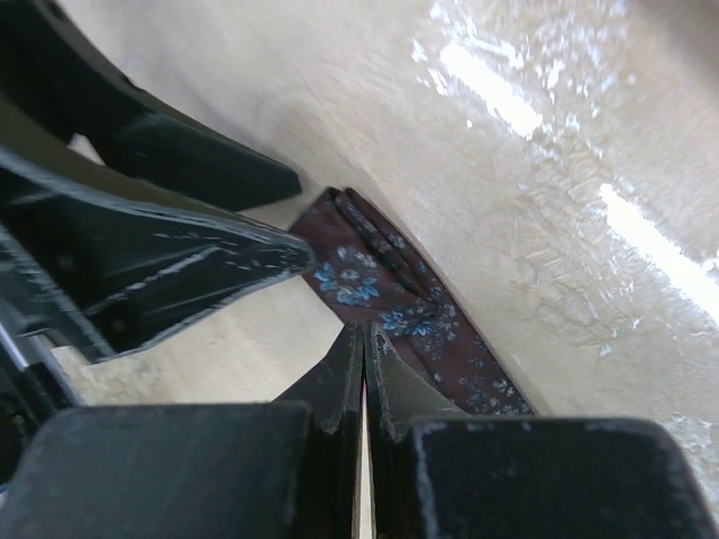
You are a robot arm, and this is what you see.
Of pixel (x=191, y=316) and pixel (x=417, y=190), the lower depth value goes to pixel (x=191, y=316).
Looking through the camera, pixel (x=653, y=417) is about 179 millimeters away.
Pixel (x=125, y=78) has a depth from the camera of 179 millimeters.
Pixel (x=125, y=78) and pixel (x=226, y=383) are 171 millimeters apart.
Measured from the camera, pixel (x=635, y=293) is 176 millimeters away.
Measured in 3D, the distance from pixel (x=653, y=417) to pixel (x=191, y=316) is 187 millimeters.
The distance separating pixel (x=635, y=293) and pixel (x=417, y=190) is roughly 101 millimeters.
